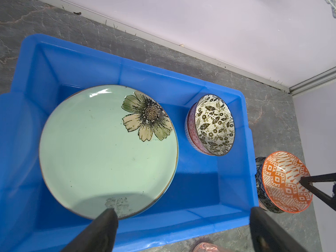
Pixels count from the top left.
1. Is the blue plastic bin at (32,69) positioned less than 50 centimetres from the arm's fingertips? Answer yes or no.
yes
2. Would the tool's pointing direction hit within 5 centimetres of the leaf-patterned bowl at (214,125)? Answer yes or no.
no
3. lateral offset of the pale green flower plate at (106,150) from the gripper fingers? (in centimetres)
left 11.6 centimetres
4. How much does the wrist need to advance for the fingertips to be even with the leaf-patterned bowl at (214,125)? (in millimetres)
about 261 millimetres
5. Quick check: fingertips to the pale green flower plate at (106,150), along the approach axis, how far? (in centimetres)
about 14.4 centimetres
